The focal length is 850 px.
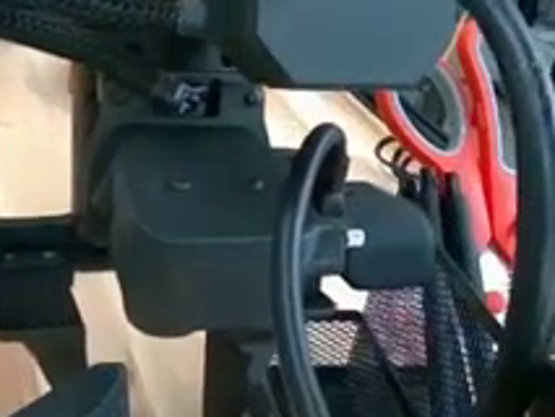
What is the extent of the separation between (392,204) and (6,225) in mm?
121

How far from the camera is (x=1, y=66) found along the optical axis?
64.3 centimetres

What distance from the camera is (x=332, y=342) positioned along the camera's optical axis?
347 millimetres

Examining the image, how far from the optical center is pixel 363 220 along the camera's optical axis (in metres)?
0.256

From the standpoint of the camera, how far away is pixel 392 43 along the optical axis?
0.187 m

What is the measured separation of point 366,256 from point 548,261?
15.4 cm

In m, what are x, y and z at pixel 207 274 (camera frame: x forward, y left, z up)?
(0.221, 0.018, -0.018)

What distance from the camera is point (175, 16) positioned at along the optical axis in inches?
8.79

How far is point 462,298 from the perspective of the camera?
300 millimetres

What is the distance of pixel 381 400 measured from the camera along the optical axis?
1.061ft

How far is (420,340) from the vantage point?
0.311 meters

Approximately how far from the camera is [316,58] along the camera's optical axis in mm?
182

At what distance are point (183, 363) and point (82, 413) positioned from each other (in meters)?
0.301

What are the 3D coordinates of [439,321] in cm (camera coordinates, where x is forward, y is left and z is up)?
(30.4, -5.8, -4.1)

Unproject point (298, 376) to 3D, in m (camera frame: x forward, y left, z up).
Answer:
(0.149, -0.004, -0.030)

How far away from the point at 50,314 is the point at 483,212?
160 millimetres

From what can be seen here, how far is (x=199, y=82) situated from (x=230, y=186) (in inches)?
1.59
